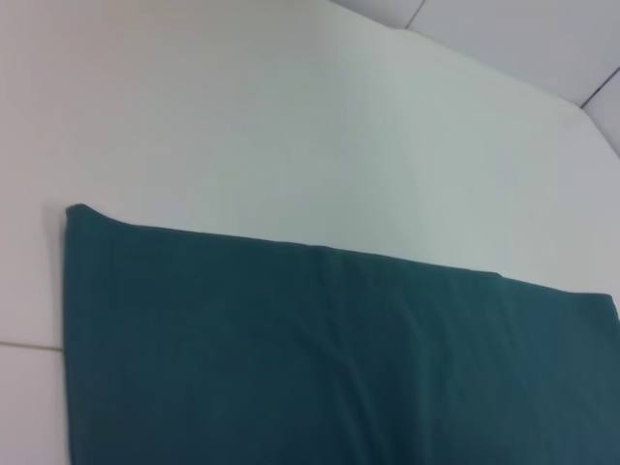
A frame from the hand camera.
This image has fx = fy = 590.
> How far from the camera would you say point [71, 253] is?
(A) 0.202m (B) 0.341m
B
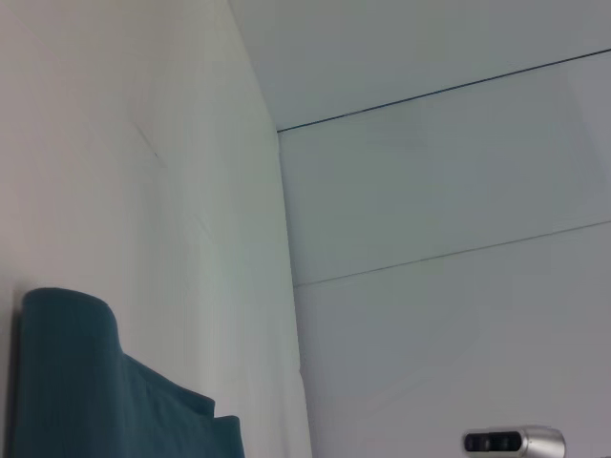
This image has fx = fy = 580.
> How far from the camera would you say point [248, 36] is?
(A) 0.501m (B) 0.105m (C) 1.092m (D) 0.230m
C
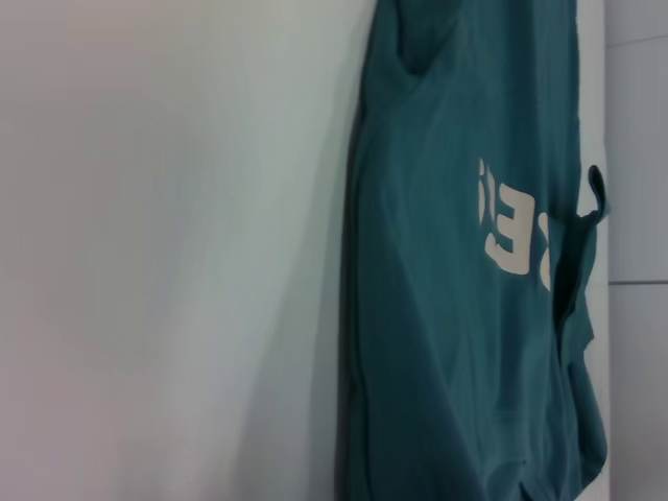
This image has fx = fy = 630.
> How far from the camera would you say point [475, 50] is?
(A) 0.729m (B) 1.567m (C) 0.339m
C
